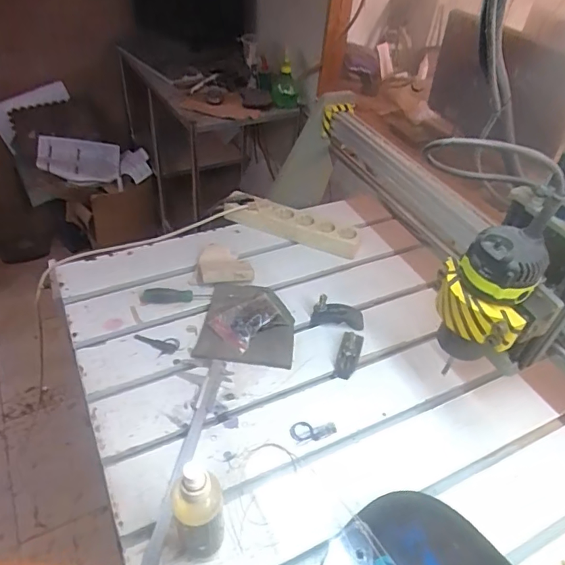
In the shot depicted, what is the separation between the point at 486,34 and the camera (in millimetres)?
415

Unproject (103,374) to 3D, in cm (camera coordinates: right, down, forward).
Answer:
(-26.4, 13.5, 69.3)

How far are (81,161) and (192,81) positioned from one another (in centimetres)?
56.1

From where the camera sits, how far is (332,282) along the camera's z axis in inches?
34.38

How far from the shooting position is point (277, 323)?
2.475ft

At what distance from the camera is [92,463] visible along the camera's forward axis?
1410 millimetres

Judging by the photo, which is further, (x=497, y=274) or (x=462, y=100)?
(x=462, y=100)

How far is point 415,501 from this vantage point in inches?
21.08

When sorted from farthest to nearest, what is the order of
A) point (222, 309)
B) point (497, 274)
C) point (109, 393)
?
point (222, 309)
point (109, 393)
point (497, 274)

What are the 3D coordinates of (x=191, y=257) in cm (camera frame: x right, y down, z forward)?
(-17.1, -4.8, 88.7)

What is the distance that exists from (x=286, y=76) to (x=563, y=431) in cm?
115.3

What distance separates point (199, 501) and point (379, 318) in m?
0.47

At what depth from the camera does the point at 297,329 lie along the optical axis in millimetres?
786

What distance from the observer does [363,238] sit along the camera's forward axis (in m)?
0.95

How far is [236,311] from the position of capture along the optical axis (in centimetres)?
75.4

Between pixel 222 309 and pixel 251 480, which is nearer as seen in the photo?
pixel 251 480

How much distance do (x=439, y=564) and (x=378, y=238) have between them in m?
0.62

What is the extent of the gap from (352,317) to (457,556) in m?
0.38

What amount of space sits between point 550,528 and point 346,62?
144.9 centimetres

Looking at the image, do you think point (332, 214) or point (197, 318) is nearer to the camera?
point (197, 318)

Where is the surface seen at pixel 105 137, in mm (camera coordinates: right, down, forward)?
(-675, -554, 1796)

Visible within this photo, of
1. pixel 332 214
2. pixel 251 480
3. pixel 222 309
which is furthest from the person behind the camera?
pixel 332 214

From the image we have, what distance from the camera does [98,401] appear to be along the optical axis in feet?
2.17
